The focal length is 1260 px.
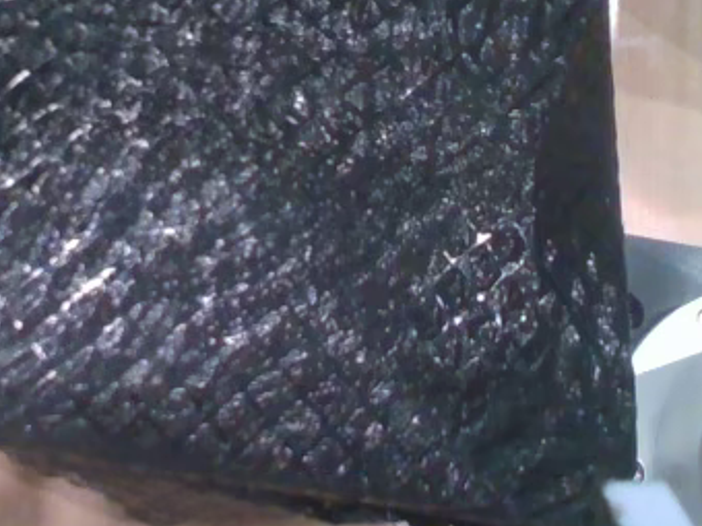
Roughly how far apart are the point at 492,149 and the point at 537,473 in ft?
0.23

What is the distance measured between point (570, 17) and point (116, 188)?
0.12 metres

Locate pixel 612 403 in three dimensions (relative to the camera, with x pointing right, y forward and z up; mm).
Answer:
(55, 275, -29)

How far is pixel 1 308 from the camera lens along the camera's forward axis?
23.5 centimetres

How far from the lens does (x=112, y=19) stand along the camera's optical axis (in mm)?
261

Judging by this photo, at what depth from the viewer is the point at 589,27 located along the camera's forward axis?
1.011 ft

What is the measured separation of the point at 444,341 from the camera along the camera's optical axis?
0.26 meters

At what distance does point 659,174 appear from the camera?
405 mm

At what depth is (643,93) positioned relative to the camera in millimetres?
412

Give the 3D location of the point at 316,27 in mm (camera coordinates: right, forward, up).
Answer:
(-7, 276, 52)

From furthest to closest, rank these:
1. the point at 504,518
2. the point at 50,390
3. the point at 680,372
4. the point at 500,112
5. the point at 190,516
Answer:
the point at 680,372 → the point at 190,516 → the point at 500,112 → the point at 504,518 → the point at 50,390

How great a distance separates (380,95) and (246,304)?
2.32 inches

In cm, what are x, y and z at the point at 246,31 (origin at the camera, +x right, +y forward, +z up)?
(-2.2, 27.0, 5.0)

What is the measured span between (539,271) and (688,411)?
0.343 feet

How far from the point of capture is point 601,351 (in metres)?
0.28

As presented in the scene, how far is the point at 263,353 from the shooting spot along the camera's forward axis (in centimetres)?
24.6

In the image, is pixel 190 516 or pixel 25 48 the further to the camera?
pixel 190 516

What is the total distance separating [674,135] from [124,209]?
0.22m

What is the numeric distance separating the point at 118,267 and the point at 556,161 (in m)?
0.10

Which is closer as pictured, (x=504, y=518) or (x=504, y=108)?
(x=504, y=518)

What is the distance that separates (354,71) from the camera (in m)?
0.28

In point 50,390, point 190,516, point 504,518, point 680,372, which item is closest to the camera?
point 50,390

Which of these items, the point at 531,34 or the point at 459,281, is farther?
the point at 531,34
